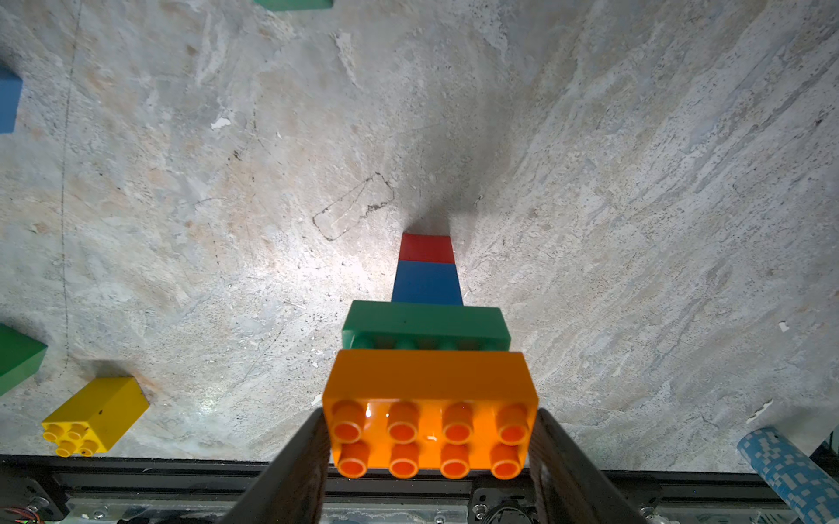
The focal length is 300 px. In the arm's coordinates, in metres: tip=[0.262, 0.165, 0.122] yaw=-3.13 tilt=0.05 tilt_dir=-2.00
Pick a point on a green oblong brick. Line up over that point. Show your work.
Green oblong brick: pixel (391, 324)
Where the gripper would land: (429, 426)
Gap right in the picture: about -0.014 m
Gap up in the picture: about 0.017 m
Picture right, in the arm's axes = (cos(yaw), sin(yaw)) = (cos(-3.13), sin(-3.13)) = (-1.000, -0.012)
Picture up, in the arm's axes = (-sin(yaw), cos(yaw)) = (0.012, -1.000)
Move = gap right * picture right + gap up * picture up = -0.014 * (-1.000, -0.012) + 0.017 * (0.012, -1.000) = (0.014, -0.017) m
New position = tip + move = (0.262, 0.165) + (0.014, -0.017) = (0.276, 0.148) m
Length of the move = sqrt(0.014^2 + (-0.017)^2) = 0.022 m
Lined up already (within 0.02 m)? 0.022 >= 0.02, so no
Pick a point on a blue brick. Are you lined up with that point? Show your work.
Blue brick: pixel (426, 282)
Where the gripper would land: (429, 426)
Gap right in the picture: about 0.000 m
Gap up in the picture: about 0.015 m
Picture right, in the arm's axes = (cos(yaw), sin(yaw)) = (cos(-3.13), sin(-3.13)) = (-1.000, -0.012)
Picture up, in the arm's axes = (-sin(yaw), cos(yaw)) = (0.012, -1.000)
Move = gap right * picture right + gap up * picture up = 0.000 * (-1.000, -0.012) + 0.015 * (0.012, -1.000) = (0.000, -0.015) m
New position = tip + move = (0.262, 0.165) + (0.000, -0.015) = (0.262, 0.150) m
Length of the move = sqrt(0.000^2 + (-0.015)^2) = 0.015 m
Lined up (within 0.02 m)? 0.015 < 0.02, so yes
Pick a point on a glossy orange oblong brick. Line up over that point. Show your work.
Glossy orange oblong brick: pixel (461, 391)
Where the gripper would land: (429, 426)
Gap right in the picture: about 0.009 m
Gap up in the picture: about 0.016 m
Picture right, in the arm's axes = (cos(yaw), sin(yaw)) = (cos(-3.13), sin(-3.13)) = (-1.000, -0.012)
Picture up, in the arm's axes = (-sin(yaw), cos(yaw)) = (0.012, -1.000)
Move = gap right * picture right + gap up * picture up = 0.009 * (-1.000, -0.012) + 0.016 * (0.012, -1.000) = (-0.009, -0.016) m
New position = tip + move = (0.262, 0.165) + (-0.009, -0.016) = (0.253, 0.149) m
Length of the move = sqrt((-0.009)^2 + (-0.016)^2) = 0.018 m
Lined up already (within 0.02 m)? 0.018 < 0.02, so yes
